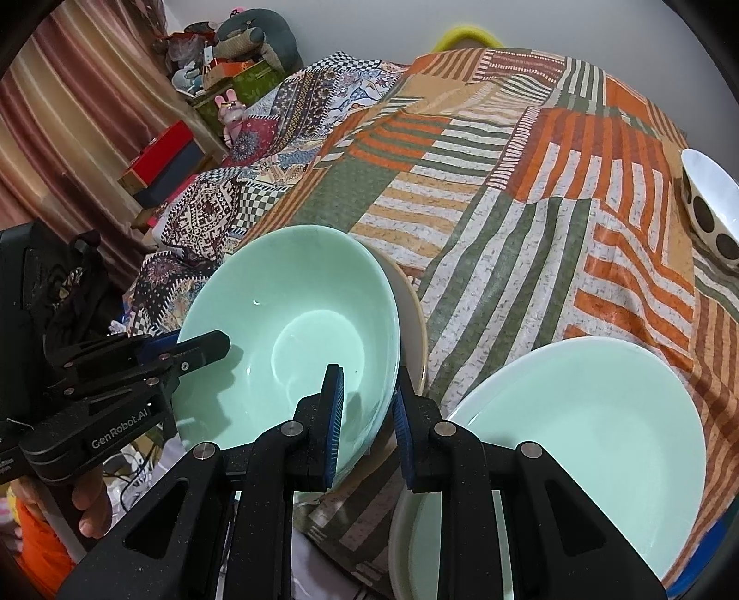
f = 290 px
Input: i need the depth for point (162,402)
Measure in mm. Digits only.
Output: 97
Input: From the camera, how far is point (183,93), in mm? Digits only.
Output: 1010
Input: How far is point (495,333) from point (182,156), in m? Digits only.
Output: 1.036
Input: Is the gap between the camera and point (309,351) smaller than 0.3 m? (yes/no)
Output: Yes
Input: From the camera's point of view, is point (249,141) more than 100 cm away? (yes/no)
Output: No
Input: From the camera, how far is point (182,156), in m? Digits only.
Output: 0.727
